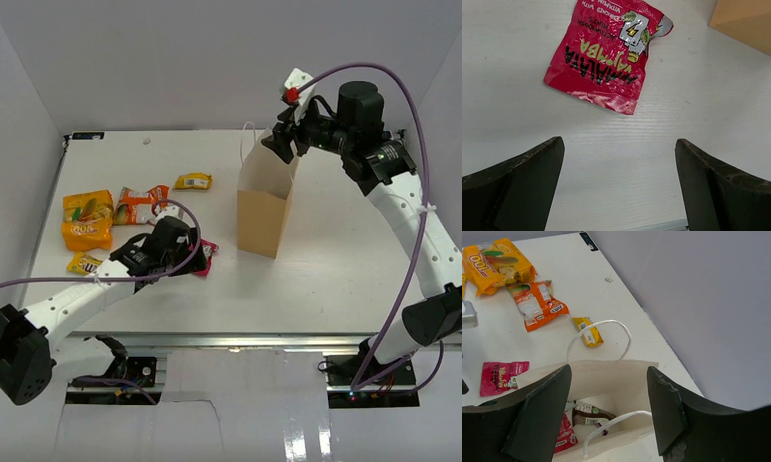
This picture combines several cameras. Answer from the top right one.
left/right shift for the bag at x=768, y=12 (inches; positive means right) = +4.4
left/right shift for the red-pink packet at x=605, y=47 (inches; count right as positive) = -0.6
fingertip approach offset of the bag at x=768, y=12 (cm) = 8.7
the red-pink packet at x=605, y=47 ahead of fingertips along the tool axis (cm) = 9.5
